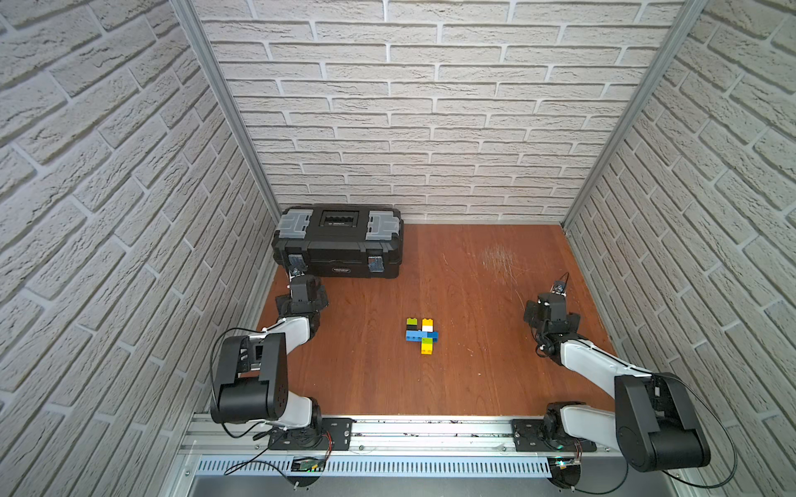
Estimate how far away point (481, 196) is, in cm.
118.5
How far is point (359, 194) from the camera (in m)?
1.173
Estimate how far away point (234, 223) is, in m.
0.947
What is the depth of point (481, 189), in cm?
115.5
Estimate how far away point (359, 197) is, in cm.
118.7
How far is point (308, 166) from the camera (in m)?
1.071
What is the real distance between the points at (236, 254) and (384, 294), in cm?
49.0
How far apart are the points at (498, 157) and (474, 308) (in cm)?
52.8
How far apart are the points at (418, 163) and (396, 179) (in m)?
0.107
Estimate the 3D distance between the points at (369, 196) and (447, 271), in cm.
42.5
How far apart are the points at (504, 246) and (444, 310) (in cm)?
37.2
